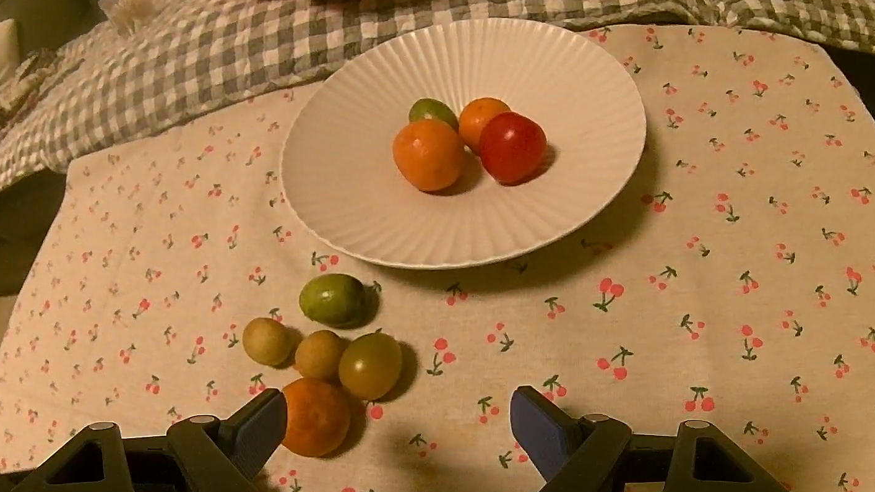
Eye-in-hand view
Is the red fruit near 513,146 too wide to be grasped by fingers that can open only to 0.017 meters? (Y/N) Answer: Y.
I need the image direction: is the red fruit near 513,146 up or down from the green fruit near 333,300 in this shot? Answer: Up.
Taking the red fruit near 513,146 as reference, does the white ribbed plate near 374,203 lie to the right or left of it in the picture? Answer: Left.
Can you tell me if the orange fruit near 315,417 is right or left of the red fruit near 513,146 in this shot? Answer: Left.
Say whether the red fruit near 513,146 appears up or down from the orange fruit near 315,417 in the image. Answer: Up.
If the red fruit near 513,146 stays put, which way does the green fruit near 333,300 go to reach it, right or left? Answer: Right.
